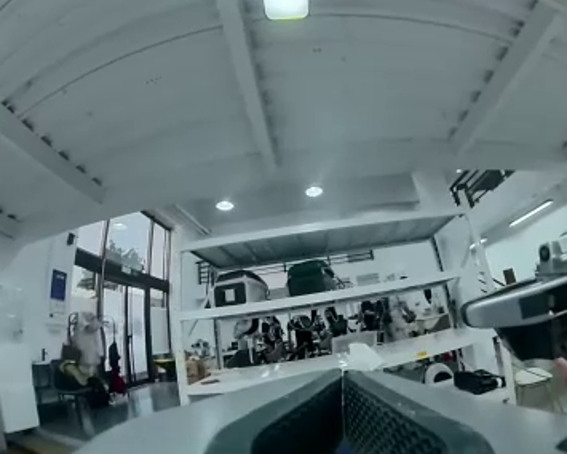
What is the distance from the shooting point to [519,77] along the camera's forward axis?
1177 millimetres

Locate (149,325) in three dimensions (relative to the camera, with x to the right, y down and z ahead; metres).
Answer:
(-3.573, 2.416, 5.826)

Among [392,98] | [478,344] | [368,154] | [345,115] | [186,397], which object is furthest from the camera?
[368,154]

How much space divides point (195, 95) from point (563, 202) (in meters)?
6.739

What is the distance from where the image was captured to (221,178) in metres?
2.465

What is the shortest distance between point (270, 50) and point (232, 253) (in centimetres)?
141.8

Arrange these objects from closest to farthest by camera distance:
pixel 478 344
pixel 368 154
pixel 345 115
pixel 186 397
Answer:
pixel 186 397, pixel 478 344, pixel 345 115, pixel 368 154

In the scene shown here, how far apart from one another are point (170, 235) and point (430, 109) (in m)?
7.961

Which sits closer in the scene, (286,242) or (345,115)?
(286,242)

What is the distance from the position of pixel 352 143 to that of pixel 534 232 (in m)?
5.442

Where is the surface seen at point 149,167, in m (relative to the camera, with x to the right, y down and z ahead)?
(-1.364, -0.616, 2.407)

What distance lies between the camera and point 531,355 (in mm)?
144

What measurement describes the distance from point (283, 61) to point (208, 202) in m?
6.047

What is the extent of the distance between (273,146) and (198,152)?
713mm

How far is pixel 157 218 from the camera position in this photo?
23.905 feet

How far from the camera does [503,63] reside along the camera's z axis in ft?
4.089

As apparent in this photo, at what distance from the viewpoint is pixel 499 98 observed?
1412 mm

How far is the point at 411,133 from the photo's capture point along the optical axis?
7.112 ft

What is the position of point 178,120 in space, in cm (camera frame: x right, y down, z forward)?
(-88.1, -87.2, 194.6)

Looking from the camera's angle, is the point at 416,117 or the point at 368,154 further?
the point at 368,154

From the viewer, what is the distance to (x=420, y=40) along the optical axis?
1.306 m

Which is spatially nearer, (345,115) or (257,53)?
(257,53)

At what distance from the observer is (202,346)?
267.76 inches
